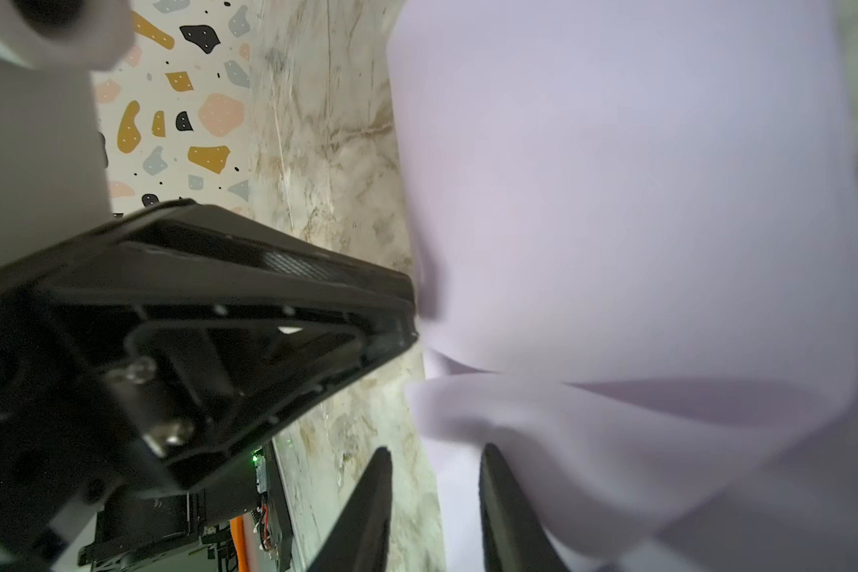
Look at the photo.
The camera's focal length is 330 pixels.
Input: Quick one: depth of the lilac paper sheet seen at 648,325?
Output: 6.1 centimetres.
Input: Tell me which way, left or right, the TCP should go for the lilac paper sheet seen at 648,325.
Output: Right.
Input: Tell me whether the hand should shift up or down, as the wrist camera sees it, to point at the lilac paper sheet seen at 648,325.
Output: Up.
